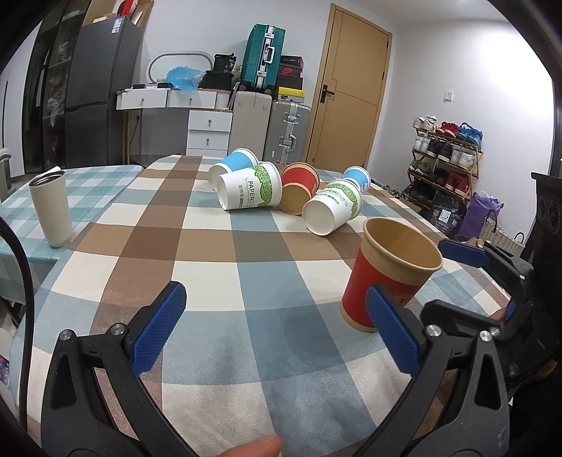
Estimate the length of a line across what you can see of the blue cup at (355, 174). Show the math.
Actual size ~ 6.6 cm
Opposite edges: (347, 168), (369, 186)
Size in pixels = sqrt((369 - 347)**2 + (186 - 168)**2) = 28 px
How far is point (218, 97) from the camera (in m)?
1.443
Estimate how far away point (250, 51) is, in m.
1.339
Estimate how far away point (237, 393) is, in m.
0.105
